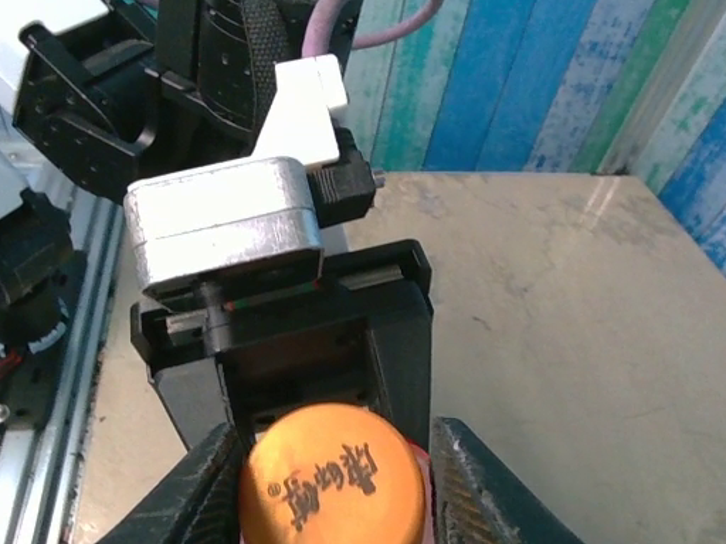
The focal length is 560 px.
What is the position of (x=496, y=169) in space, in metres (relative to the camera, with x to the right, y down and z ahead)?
(0.205, -0.159, 0.866)

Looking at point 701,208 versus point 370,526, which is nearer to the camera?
point 370,526

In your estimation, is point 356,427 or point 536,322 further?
point 536,322

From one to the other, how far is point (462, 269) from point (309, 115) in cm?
51.9

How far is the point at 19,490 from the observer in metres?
0.399

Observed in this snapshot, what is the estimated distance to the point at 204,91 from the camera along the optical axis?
19.8 cm

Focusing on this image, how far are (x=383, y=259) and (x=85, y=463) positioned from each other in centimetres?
35.6

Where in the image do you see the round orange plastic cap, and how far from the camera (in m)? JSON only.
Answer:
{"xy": [332, 483], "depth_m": 0.086}

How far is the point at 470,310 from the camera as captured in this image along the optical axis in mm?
596

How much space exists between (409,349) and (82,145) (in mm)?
167

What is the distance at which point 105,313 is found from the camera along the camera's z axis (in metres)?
0.522

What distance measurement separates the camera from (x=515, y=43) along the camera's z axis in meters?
0.715

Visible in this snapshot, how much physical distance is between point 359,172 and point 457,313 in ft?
1.545

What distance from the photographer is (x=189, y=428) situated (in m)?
0.160

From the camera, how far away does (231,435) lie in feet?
0.284

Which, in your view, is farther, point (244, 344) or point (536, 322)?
point (536, 322)

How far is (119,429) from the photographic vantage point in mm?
443

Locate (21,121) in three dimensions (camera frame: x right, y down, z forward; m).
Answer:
(-0.153, -0.068, 0.237)
